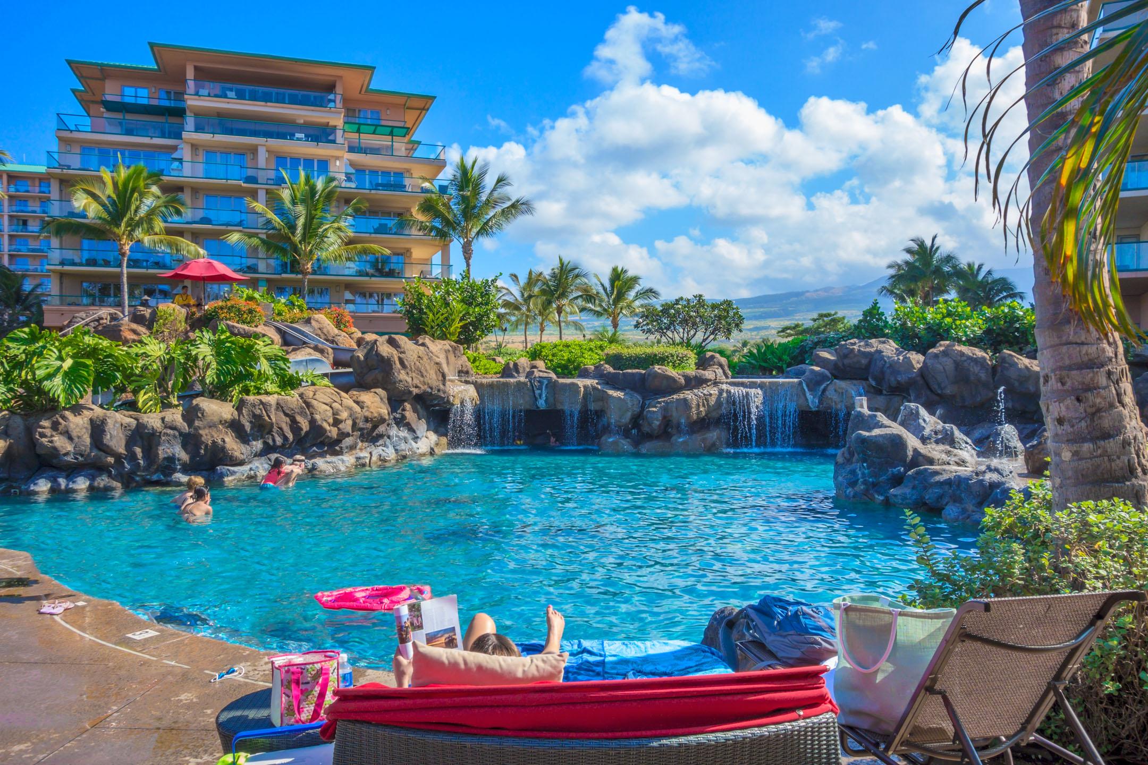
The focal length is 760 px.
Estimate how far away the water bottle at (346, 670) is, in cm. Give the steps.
Opposite edges: (344, 652), (346, 687)
Actual span ≈ 14.0 cm
Span in pixels = √((346 - 344)² + (687 - 652)²) = 35 px
Distance = focal length × actual span / span in pixels = 760 × 14.0 / 35 = 304.0 cm
